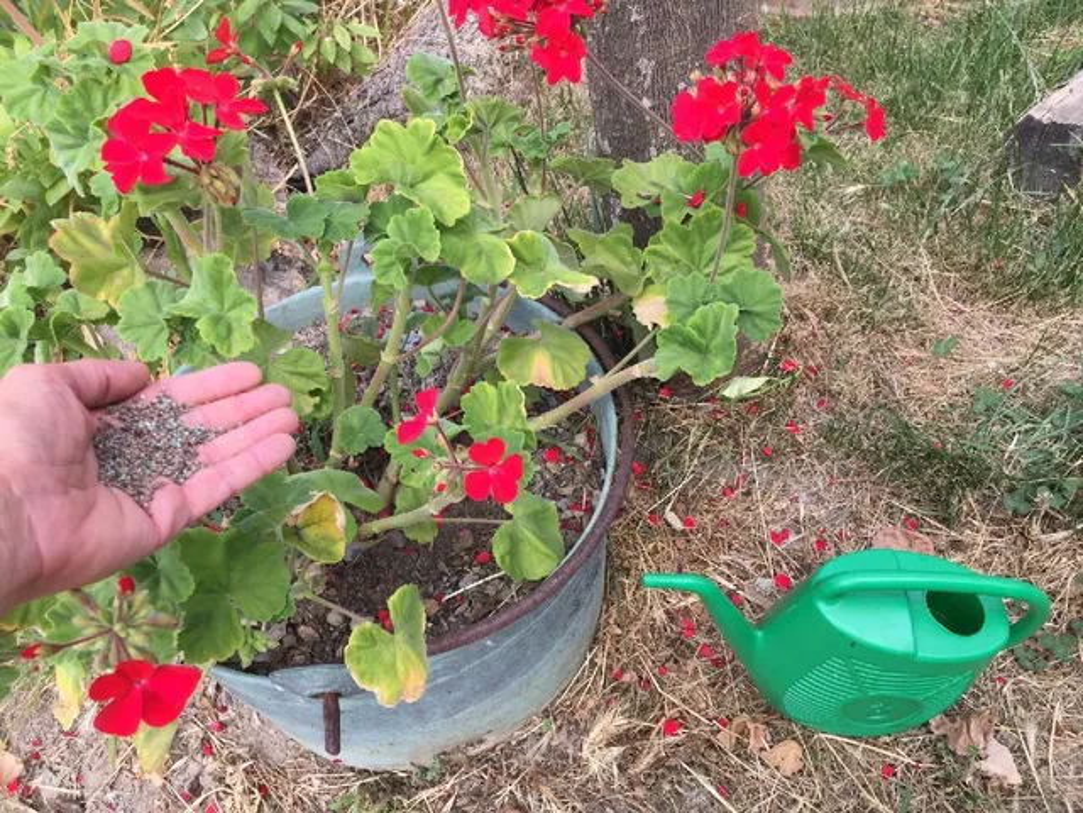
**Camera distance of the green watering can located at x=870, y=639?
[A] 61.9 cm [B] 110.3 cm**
B

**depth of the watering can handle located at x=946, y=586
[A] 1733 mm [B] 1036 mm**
B

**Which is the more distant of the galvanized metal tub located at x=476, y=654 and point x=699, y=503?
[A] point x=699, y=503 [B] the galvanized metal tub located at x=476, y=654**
A

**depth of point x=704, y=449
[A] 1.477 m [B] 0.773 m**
A

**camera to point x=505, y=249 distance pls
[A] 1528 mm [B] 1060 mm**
B

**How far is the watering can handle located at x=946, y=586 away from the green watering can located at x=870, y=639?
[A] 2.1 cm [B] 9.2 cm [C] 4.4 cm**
B

